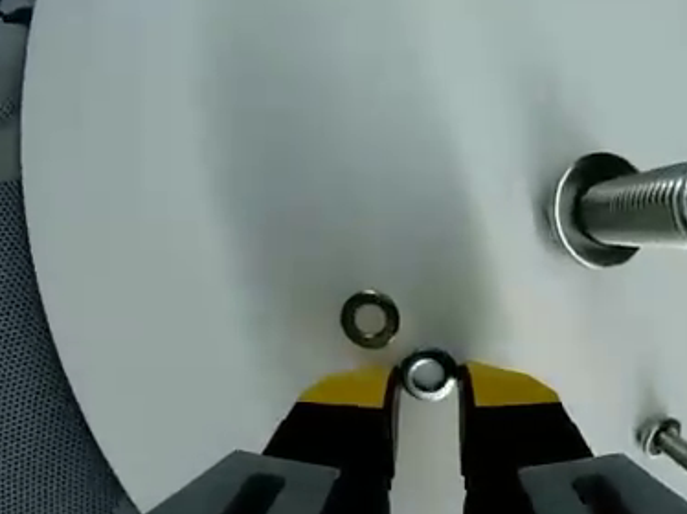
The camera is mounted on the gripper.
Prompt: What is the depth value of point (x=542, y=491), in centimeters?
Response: roughly 6 centimeters

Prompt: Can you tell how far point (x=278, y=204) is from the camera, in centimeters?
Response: roughly 13 centimeters

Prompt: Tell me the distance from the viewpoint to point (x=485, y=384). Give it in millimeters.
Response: roughly 95 millimeters

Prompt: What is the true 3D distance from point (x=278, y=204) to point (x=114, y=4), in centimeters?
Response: roughly 14 centimeters

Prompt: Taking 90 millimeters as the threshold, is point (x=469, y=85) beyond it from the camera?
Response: yes

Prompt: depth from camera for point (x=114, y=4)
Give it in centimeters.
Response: roughly 14 centimeters

